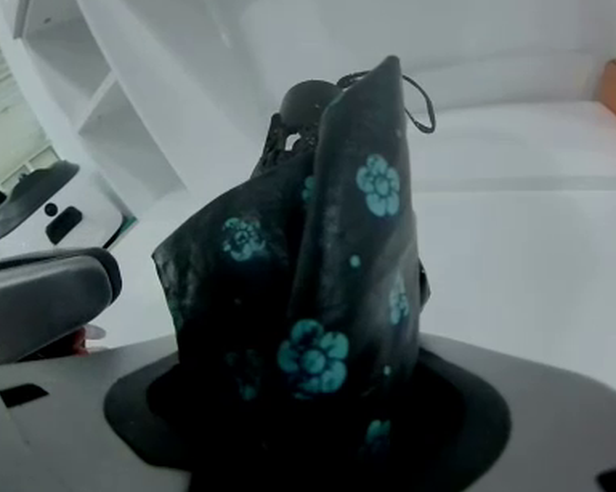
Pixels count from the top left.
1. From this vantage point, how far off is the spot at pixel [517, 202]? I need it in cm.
18 cm
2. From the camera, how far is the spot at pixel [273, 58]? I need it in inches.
15 in
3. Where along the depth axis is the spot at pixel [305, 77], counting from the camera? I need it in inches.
15 in
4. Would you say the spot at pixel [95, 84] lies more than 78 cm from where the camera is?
no
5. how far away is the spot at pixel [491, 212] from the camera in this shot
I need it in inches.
7 in
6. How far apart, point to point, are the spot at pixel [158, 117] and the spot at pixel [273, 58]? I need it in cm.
25 cm
